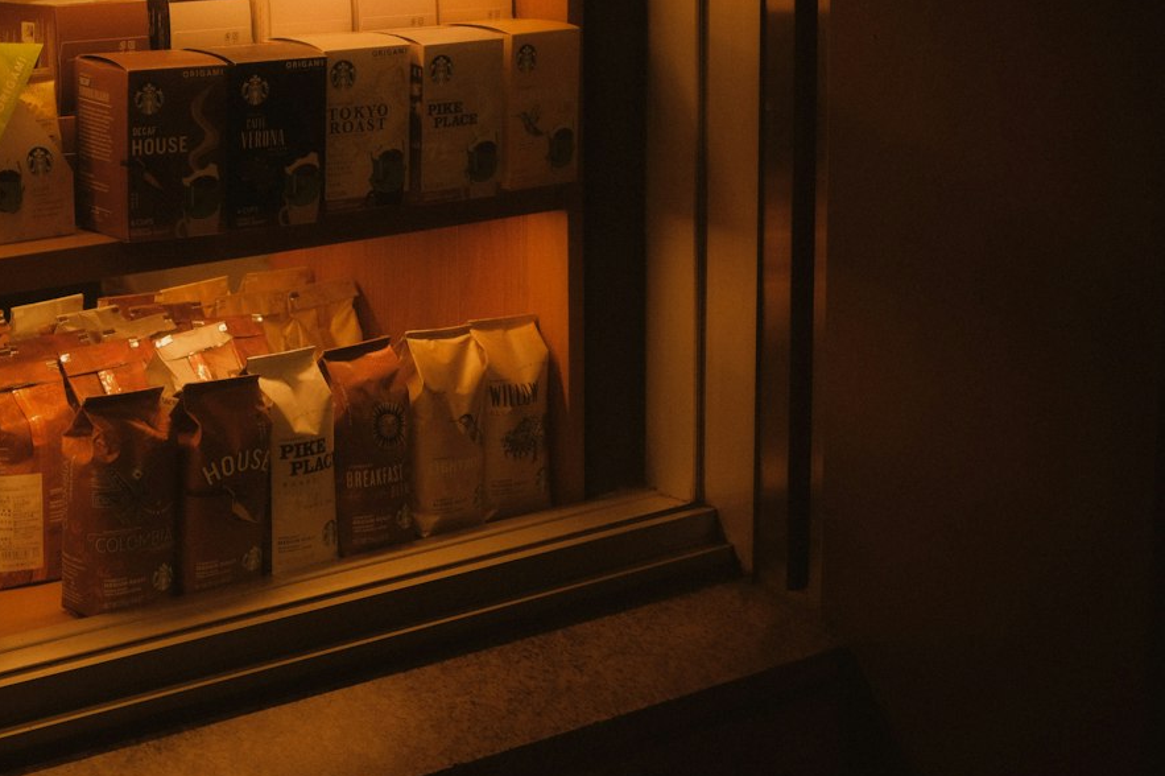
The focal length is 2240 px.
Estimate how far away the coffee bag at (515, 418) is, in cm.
281.8
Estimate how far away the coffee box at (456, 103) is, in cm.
262.5
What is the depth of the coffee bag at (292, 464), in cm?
260.4
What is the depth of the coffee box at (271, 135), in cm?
246.7
